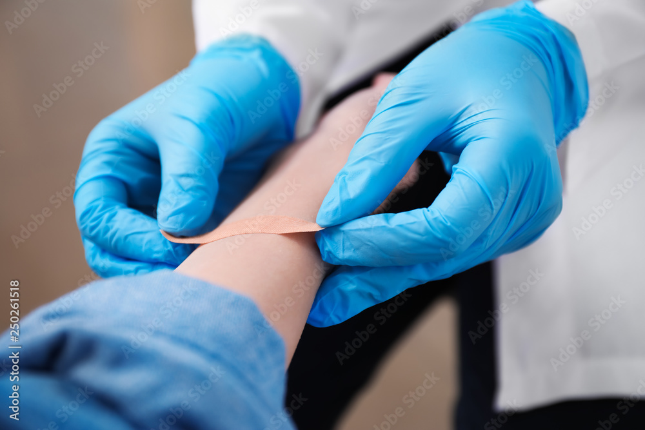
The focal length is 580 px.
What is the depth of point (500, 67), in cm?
27.0
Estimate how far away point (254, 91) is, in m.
0.31
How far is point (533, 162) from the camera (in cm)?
24.9
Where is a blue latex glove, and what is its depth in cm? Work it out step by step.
Position in the image: (182, 155)
Opposite edges: (86, 256), (279, 55)
Apparent span = √((279 − 86)² + (256 − 55)²) = 279 px
Physical span ≈ 14.5 cm
Distance from the camera = focal length × physical span ÷ apparent span = 580 × 14.5 ÷ 279 = 30.1 cm
